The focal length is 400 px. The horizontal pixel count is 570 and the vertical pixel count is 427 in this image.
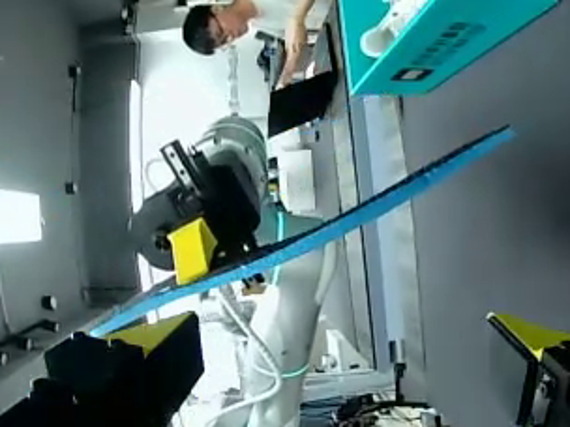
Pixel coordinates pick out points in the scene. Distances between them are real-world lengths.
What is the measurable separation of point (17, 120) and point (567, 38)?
4.28 m

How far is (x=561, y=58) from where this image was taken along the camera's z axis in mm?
310

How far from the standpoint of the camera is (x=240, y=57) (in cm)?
454.8

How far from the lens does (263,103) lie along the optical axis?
4.62m

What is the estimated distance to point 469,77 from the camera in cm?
49.7

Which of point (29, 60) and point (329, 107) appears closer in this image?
point (329, 107)

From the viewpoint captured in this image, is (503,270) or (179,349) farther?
(503,270)

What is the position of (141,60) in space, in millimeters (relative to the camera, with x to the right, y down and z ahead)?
(-1946, -1936, 4671)

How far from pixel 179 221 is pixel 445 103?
47.4 centimetres

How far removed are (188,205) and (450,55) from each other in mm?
387

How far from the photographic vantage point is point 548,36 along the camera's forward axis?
32.2cm

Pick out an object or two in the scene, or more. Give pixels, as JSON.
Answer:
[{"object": "insole", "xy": [353, 218]}]

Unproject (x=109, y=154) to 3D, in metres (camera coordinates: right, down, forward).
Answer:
(-2.244, -0.691, 4.618)

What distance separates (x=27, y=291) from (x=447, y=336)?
3.91m

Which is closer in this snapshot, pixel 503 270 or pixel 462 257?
pixel 503 270

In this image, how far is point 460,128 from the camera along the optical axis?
21.58 inches

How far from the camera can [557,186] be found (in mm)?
352

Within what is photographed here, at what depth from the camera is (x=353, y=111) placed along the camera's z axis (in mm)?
1172
